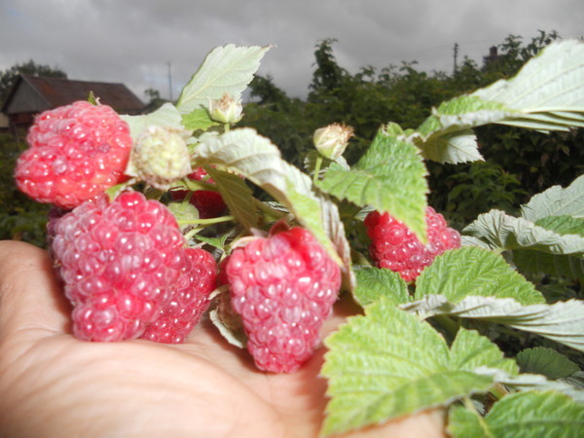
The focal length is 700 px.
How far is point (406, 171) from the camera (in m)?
0.15
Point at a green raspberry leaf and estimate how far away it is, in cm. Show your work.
Position in the image: (274, 182)
Edges: (210, 135), (346, 244)
Apparent size = √((346 − 210)² + (244 − 135)²) = 174 px
Actual size ≈ 3.6 cm
Depth = focal length × actual size / apparent size = 700 × 3.6 / 174 = 14.5 cm
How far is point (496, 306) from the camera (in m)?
0.15
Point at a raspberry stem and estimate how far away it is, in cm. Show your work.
Position in the image: (206, 221)
Edges: (178, 224), (234, 218)
Apparent size = √((234 − 178)² + (224 − 218)²) = 56 px
Actual size ≈ 1.4 cm
Depth = focal length × actual size / apparent size = 700 × 1.4 / 56 = 17.5 cm
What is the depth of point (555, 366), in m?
0.21
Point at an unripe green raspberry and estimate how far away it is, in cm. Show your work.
Position in the image: (160, 157)
Edges: (130, 175), (185, 141)
Apparent size = √((185 − 130)² + (175 − 141)²) = 65 px
Actual size ≈ 1.4 cm
Depth = focal length × actual size / apparent size = 700 × 1.4 / 65 = 15.1 cm
